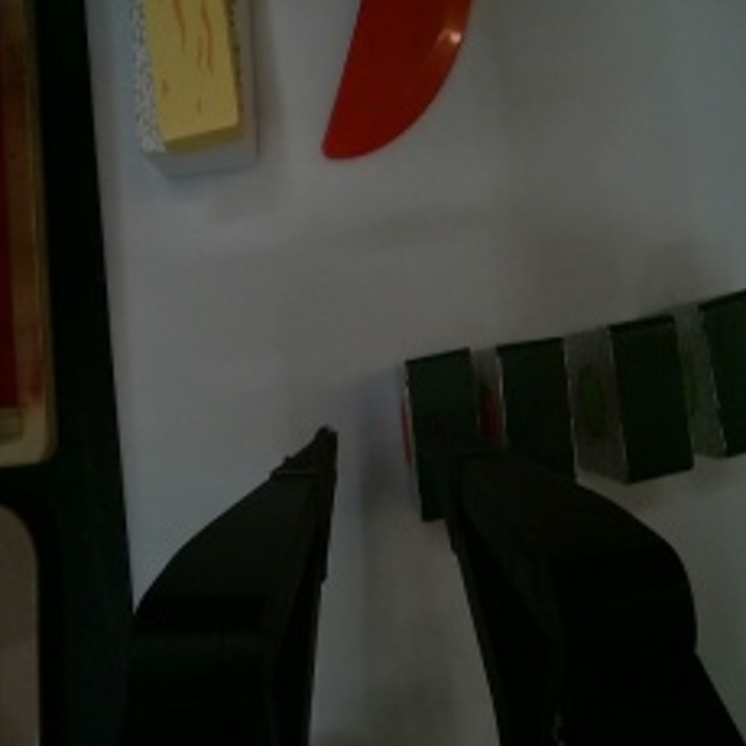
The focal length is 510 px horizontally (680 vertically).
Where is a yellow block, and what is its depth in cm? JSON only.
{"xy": [192, 47], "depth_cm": 17.7}
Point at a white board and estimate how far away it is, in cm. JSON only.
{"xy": [507, 209], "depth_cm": 20.8}
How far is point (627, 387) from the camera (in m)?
0.164
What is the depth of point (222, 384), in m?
0.207
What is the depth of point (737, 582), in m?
0.210
